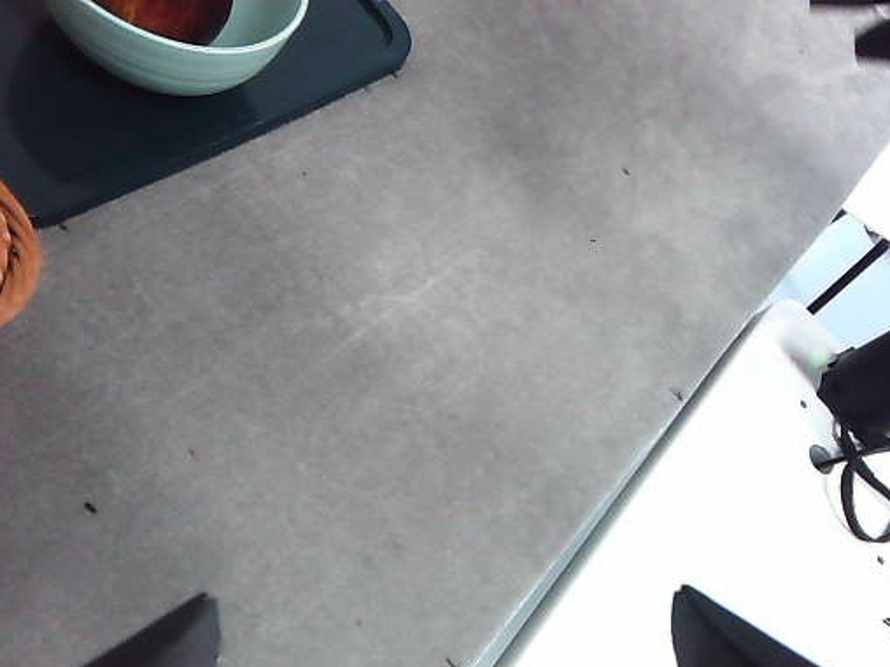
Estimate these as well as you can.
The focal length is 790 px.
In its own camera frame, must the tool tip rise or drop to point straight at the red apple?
Up.
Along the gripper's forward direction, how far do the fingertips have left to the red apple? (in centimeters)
29.3 centimeters.
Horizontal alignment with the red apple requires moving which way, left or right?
Left.
